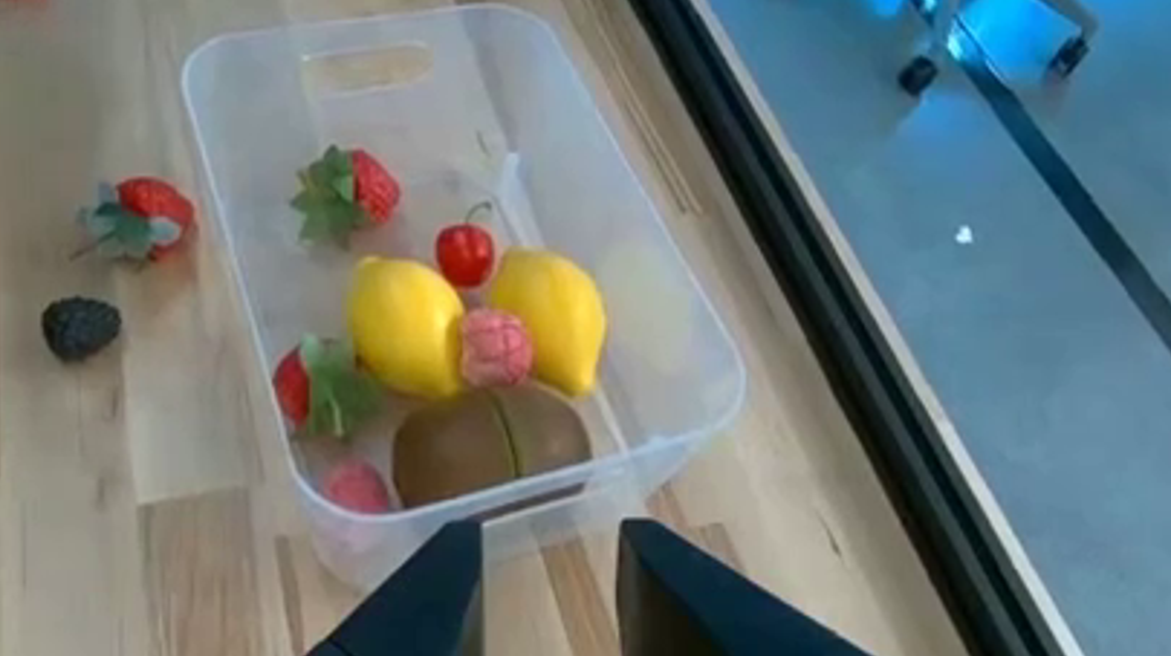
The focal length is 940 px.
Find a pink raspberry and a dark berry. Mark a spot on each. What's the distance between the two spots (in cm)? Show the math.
Pink raspberry: at (498, 348), depth ≈ 32.0 cm
Dark berry: at (82, 322), depth ≈ 33.6 cm
Gap in the image plane ≈ 14.9 cm
Depth gap = 33.6 − 32.0 = 1.6 cm
Total distance = √(gap in the image plane² + depth gap²) = √(14.9² + 1.6²) = 15.0 cm
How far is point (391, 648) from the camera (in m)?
0.073
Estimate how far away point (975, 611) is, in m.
0.328
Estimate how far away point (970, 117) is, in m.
1.811
